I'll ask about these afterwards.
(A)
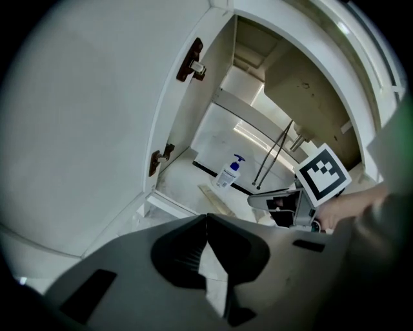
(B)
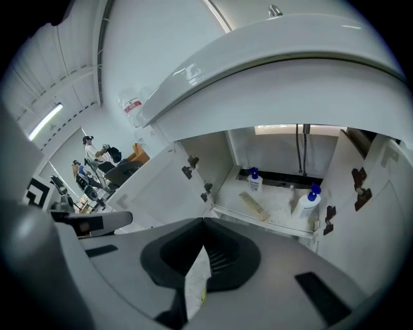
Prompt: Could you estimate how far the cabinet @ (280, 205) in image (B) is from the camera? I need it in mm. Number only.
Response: 412

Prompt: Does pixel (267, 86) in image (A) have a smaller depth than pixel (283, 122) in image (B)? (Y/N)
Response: N.

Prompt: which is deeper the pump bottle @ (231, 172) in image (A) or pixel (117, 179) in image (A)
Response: pump bottle @ (231, 172) in image (A)

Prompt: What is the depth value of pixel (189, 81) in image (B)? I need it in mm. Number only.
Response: 127

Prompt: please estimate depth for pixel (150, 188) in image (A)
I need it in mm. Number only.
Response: 233

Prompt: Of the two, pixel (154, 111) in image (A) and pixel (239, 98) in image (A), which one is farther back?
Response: pixel (239, 98) in image (A)

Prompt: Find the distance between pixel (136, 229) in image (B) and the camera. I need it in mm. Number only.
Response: 259

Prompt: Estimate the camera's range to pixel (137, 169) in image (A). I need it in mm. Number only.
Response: 144

